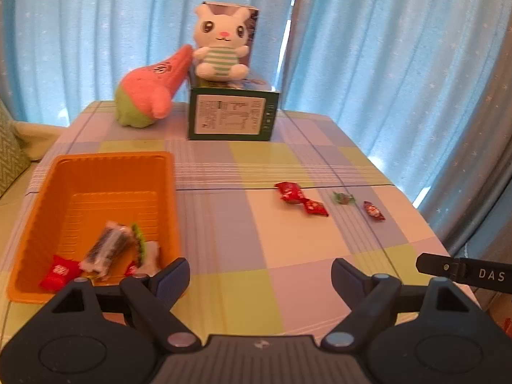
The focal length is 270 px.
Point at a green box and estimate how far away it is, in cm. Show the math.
Position in the image: (239, 110)
Edges: (233, 140), (234, 80)
Size in the image = √((234 - 233)² + (140 - 80)²) = 60 px
Physical size ≈ 14.1 cm
Depth = focal length · physical size / size in the image = 270 · 14.1 / 60 = 63.5 cm
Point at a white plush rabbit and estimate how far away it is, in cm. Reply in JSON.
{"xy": [221, 35], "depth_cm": 50.2}
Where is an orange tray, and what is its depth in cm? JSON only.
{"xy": [86, 191], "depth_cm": 40.1}
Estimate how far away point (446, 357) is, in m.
0.04
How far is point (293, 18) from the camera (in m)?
0.69
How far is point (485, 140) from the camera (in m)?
0.93
